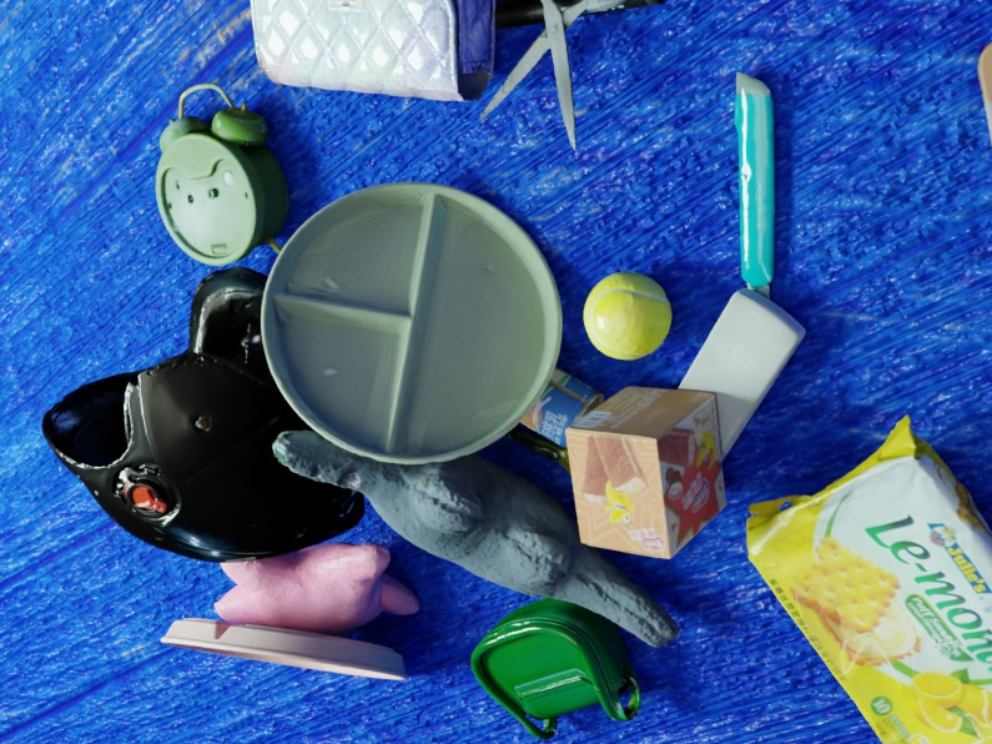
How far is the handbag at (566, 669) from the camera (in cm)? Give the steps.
Edge pixels: (472, 668), (632, 668)
Actual size: about 13.9 cm
Size in pixels = 632 - 472 = 160 px
Focal length: about 1140 px
Distance from the camera = focal length * actual size / size in pixels = 1140 * 13.9 / 160 = 99.0 cm
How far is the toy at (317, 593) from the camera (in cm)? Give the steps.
Edge pixels: (218, 617), (400, 581)
Actual size: about 17.5 cm
Size in pixels = sqrt((400 - 218)^2 + (617 - 581)^2) = 186 px
Distance from the camera = focal length * actual size / size in pixels = 1140 * 17.5 / 186 = 107.3 cm
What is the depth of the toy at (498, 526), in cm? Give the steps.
Edge pixels: (279, 434), (678, 634)
Actual size: about 36.2 cm
Size in pixels = sqrt((678 - 279)^2 + (634 - 434)^2) = 446 px
Distance from the camera = focal length * actual size / size in pixels = 1140 * 36.2 / 446 = 92.5 cm
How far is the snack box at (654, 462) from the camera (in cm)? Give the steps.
Edge pixels: (645, 387), (645, 556)
Actual size: about 12.5 cm
Size in pixels = 556 - 387 = 169 px
Distance from the camera = focal length * actual size / size in pixels = 1140 * 12.5 / 169 = 84.3 cm
